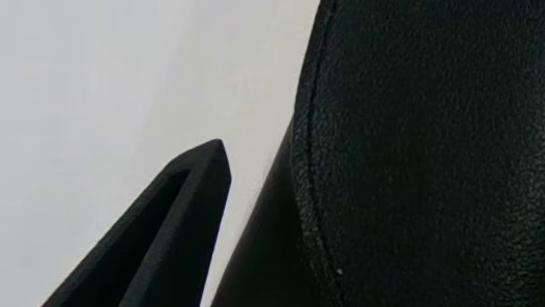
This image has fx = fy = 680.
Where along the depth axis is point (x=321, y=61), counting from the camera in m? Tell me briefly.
Approximately 0.128 metres.
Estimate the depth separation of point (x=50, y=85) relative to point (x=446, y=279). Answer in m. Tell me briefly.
Roughly 0.079 metres.
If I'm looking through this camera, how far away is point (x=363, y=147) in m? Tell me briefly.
That's 0.119 metres.
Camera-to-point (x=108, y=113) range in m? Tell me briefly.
Its depth is about 0.179 metres.
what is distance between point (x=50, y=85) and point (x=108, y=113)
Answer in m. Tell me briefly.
Estimated: 0.018 metres.
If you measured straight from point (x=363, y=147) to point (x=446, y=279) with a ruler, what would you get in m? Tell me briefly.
About 0.028 metres, straight-line.
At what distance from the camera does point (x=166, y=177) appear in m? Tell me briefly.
The camera is 0.111 metres from point (x=166, y=177).
